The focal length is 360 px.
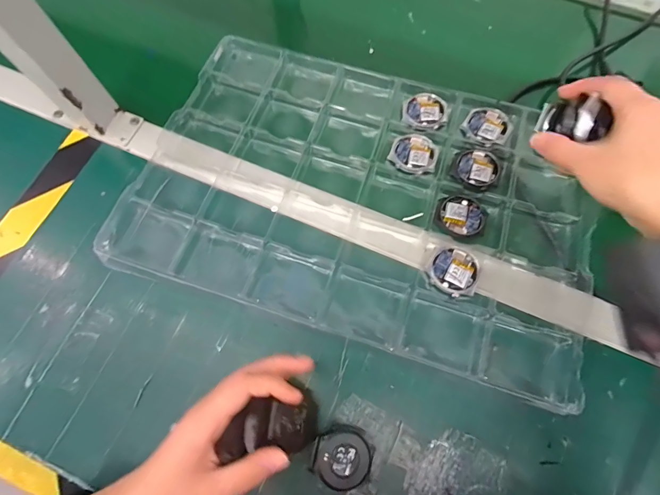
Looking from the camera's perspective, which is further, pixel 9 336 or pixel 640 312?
pixel 9 336

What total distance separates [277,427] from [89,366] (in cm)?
18.4

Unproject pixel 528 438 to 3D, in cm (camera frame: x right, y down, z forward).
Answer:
(16.8, 16.2, 30.0)

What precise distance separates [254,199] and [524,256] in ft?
0.899

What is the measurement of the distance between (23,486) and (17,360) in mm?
103

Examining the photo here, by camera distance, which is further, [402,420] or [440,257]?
[440,257]

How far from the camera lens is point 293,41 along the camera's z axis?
0.704 metres

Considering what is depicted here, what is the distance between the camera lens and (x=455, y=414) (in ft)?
1.001

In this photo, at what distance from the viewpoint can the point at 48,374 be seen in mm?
314

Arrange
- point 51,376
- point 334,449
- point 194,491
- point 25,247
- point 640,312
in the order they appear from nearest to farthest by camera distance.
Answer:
1. point 640,312
2. point 194,491
3. point 334,449
4. point 51,376
5. point 25,247

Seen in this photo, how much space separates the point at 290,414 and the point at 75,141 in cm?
37.5

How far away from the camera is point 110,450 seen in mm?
293

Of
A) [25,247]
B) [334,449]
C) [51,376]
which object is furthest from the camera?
[25,247]

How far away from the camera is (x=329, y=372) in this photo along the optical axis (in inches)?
12.46

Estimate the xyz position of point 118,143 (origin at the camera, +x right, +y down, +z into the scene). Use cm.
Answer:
(-23.3, -11.4, 39.1)

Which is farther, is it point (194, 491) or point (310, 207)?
point (310, 207)

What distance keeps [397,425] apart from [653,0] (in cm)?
61.5

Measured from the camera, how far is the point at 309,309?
0.323m

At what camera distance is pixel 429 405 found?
30.8 centimetres

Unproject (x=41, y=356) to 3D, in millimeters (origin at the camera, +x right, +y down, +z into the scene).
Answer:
(-259, 98, 318)

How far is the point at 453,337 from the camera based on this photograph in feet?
1.075

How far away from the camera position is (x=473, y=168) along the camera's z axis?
1.241ft

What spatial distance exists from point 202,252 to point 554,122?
33.5cm
